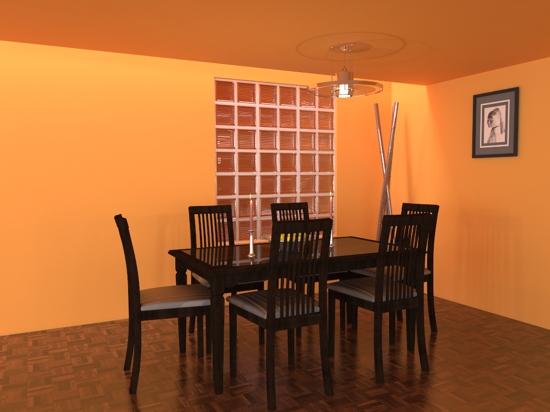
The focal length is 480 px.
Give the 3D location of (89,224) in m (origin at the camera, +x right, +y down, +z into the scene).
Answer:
(-1.24, 0.12, 3.20)

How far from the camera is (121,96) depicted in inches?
128

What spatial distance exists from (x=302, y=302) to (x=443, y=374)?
87 cm

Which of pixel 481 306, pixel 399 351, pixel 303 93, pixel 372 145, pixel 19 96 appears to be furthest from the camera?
pixel 372 145

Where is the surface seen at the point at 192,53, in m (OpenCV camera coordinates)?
(-0.49, -0.91, 2.86)

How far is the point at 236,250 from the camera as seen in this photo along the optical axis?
2.65m

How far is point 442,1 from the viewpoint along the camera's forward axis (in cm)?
203

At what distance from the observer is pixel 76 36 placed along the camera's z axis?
2.49m

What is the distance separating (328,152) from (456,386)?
89.3 inches

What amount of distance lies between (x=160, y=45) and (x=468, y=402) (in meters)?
2.36

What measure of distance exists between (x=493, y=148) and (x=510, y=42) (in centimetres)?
90

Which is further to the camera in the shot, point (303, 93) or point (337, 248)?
point (303, 93)

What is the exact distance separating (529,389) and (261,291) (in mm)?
1310

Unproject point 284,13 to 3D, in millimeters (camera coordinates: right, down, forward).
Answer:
(44, -865, 2159)

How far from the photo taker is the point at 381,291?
2291mm

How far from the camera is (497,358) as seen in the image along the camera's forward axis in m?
2.58

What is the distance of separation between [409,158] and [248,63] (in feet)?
5.73

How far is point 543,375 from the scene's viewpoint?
2.35 m

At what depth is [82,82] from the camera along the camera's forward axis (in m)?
3.14

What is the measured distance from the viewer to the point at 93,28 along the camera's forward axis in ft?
7.75

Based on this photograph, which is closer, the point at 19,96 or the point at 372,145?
the point at 19,96

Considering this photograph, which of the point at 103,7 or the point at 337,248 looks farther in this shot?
the point at 337,248

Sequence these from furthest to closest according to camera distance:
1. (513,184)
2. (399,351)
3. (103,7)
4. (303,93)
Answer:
(303,93) → (513,184) → (399,351) → (103,7)
